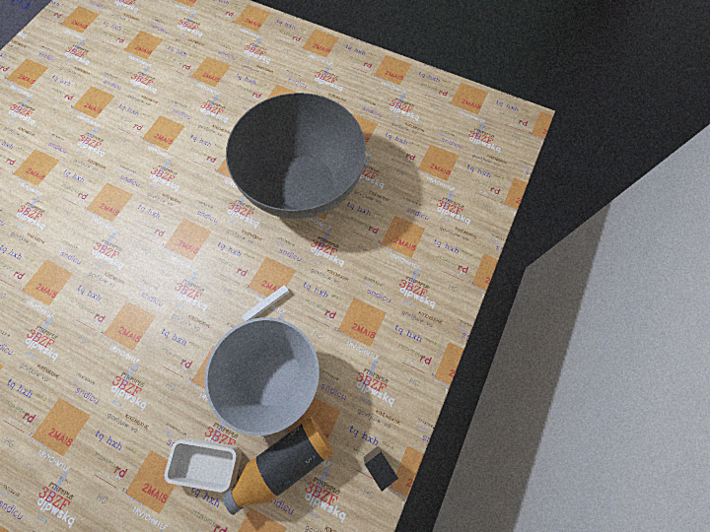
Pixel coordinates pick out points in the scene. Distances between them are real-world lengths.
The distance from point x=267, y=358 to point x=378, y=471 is 24.5 centimeters.
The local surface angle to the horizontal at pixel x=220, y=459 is 0°.
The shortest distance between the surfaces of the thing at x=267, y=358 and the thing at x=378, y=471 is 10.6 centimeters.
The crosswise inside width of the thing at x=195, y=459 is 4.9 centimeters.
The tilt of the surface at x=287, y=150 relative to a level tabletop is 42°.
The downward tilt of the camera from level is 71°.
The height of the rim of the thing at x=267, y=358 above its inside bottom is 8.3 centimeters.
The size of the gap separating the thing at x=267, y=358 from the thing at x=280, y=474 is 2.1 centimeters.
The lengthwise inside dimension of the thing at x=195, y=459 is 8.7 centimeters.
